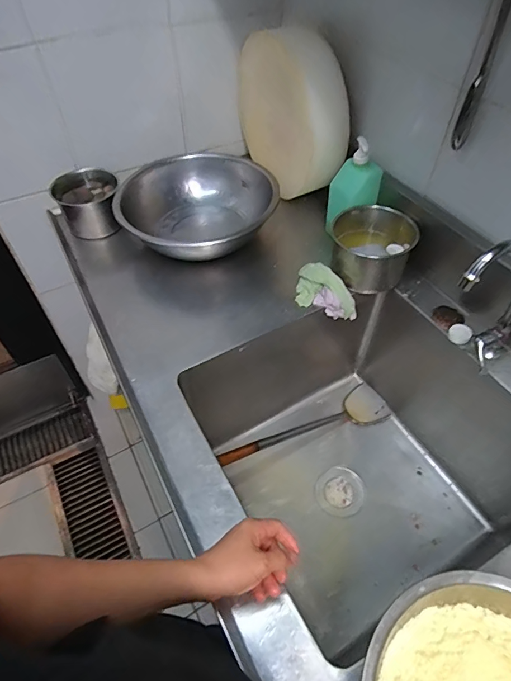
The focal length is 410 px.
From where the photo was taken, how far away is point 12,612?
36.7 centimetres

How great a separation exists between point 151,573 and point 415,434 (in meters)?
0.848

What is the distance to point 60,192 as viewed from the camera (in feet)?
3.343

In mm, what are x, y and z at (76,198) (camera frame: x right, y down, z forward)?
(-440, -350, 1021)

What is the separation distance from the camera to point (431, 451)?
105.9 cm

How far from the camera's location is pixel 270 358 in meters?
1.249

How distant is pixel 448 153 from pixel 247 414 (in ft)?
2.768

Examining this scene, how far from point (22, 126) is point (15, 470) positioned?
3.891ft

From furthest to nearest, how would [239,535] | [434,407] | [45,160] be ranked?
[45,160], [434,407], [239,535]

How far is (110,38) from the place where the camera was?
0.995 metres

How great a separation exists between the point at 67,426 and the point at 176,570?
141.9cm

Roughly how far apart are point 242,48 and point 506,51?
62.3cm

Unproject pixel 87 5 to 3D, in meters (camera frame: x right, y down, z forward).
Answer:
(-0.381, -0.760, 0.941)

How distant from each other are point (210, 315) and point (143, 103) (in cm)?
73.7

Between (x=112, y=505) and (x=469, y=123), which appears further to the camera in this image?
(x=112, y=505)

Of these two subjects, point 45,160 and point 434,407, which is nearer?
point 434,407

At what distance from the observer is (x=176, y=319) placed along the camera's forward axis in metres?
0.917

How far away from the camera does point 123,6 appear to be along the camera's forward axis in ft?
3.150

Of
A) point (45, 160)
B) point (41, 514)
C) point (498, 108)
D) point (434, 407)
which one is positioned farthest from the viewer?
point (41, 514)

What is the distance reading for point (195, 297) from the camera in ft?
3.121

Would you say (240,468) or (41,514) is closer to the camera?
(240,468)

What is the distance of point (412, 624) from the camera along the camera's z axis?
0.501 meters

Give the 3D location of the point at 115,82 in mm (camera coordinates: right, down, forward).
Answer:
(-373, -688, 1106)
